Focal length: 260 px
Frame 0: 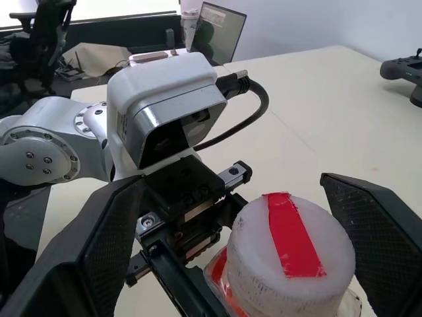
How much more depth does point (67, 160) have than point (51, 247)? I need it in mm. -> Approx. 148mm.
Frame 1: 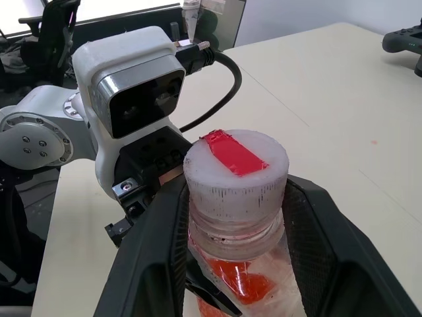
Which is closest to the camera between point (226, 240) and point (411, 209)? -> Point (226, 240).
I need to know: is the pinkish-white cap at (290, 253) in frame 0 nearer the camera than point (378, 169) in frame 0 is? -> Yep.
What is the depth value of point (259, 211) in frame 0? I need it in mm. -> Approx. 88mm.
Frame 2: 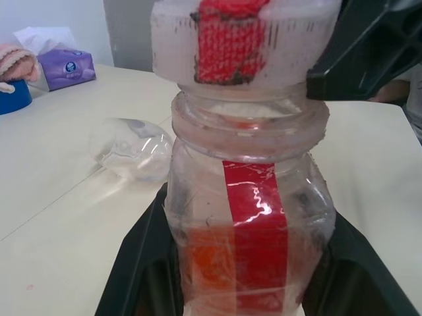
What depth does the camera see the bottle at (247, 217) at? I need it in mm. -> Approx. 56mm.
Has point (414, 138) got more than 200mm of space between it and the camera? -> Yep.
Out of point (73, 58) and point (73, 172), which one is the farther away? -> Point (73, 58).
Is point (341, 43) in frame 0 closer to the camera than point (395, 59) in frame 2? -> Nope.
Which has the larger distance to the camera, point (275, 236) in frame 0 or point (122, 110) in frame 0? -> Point (122, 110) in frame 0.
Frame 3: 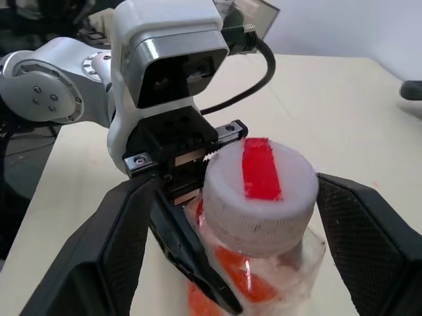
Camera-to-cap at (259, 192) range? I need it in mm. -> Approx. 89mm.
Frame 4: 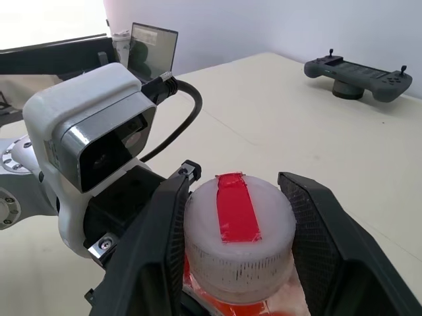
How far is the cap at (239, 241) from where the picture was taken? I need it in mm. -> Approx. 75mm.
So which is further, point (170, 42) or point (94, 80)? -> Point (170, 42).
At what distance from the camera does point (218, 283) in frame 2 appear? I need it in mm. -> Approx. 62mm.
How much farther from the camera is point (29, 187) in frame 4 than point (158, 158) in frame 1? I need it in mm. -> 37mm.
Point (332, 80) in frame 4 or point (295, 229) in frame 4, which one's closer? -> Point (295, 229) in frame 4.
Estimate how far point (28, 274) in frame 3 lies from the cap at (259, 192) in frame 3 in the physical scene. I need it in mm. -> Approx. 240mm.
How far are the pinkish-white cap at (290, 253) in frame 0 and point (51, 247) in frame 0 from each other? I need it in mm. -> Approx. 62mm.
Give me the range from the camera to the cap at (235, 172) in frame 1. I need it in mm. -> Approx. 83mm.
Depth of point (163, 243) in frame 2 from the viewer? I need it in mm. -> Approx. 60mm.
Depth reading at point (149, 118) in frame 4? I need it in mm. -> Approx. 125mm.
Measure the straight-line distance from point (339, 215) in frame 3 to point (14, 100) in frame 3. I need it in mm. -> Approx. 252mm.
